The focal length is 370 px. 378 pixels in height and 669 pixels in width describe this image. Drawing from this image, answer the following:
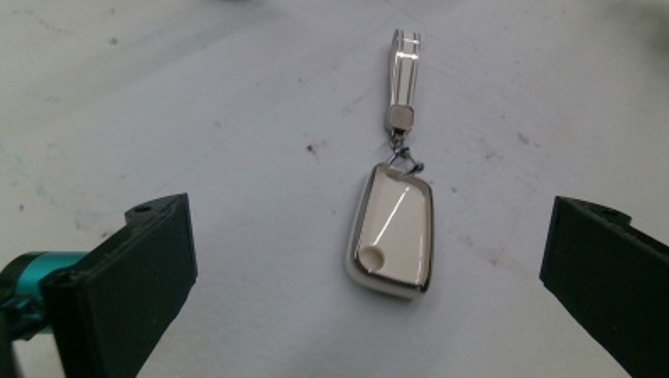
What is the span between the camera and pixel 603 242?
0.257 ft

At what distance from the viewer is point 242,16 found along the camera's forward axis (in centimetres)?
27.5

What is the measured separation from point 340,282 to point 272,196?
59mm

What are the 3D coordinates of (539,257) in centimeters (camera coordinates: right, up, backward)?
(11.3, -3.8, -20.3)

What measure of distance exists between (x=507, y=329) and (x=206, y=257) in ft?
0.494

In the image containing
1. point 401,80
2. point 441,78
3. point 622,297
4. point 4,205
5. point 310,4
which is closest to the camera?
point 622,297

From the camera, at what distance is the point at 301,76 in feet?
0.819

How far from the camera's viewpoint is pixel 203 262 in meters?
0.175

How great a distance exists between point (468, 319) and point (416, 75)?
0.172m

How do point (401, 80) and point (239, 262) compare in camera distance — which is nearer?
point (239, 262)

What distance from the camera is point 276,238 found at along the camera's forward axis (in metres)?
0.187

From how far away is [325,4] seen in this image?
0.297m

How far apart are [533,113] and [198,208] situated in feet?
0.772

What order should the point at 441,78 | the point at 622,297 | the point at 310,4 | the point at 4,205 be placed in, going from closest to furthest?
1. the point at 622,297
2. the point at 4,205
3. the point at 441,78
4. the point at 310,4

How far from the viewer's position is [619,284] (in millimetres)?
74

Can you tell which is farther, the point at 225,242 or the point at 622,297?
the point at 225,242

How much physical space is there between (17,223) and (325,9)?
0.248 metres

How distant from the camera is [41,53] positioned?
0.748ft

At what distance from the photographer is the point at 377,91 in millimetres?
252

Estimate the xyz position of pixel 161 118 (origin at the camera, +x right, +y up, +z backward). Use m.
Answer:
(-0.102, 0.041, -0.215)

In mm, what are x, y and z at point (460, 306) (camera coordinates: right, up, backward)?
(62, -58, -182)

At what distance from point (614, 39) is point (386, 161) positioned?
278mm

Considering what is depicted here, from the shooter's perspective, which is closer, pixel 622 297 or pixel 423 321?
pixel 622 297
